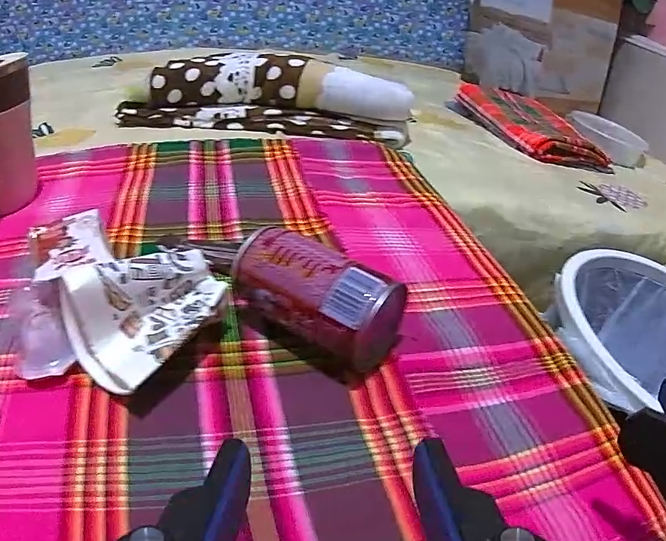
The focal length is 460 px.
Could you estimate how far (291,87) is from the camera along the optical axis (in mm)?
731

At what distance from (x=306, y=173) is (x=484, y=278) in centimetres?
19.5

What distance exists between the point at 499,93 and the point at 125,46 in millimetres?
1068

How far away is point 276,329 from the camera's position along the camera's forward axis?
0.854 ft

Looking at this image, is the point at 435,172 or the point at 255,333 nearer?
the point at 255,333

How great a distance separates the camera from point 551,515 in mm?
176

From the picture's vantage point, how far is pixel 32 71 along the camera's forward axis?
1.04m

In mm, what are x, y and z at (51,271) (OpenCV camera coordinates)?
(-153, -4, 222)

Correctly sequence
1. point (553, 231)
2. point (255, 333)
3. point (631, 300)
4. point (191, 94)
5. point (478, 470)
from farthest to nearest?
point (191, 94), point (553, 231), point (631, 300), point (255, 333), point (478, 470)

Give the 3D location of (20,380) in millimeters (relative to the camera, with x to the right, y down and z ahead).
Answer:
(-166, 53, 202)

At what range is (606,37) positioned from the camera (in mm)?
1074

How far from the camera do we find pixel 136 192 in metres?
0.38

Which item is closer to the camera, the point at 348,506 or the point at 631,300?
the point at 348,506

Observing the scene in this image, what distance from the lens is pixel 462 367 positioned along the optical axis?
253 millimetres

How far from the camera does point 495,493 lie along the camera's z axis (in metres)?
0.18

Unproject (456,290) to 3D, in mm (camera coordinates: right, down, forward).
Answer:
(85, 13, 314)

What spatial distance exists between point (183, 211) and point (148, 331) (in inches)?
6.00

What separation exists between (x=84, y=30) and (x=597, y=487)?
153.2 centimetres

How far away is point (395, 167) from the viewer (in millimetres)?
485

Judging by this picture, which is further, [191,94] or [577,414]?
[191,94]

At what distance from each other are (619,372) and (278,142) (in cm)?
38.4

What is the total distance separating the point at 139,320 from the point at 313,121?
0.59m

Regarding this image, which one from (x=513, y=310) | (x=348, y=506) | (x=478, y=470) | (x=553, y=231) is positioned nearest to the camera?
(x=348, y=506)
